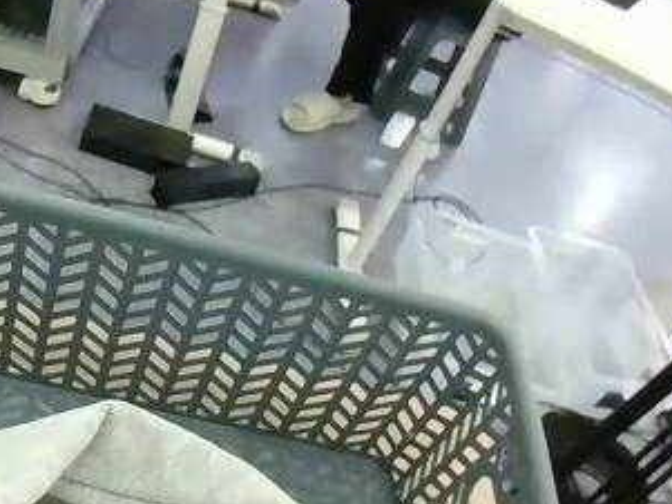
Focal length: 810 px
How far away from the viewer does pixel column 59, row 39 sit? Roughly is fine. about 183 cm
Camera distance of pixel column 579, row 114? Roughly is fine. about 330 cm
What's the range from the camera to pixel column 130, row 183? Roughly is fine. about 188 cm
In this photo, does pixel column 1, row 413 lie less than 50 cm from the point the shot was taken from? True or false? true
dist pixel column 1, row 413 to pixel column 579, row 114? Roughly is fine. about 322 cm
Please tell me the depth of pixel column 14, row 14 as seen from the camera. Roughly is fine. about 194 cm
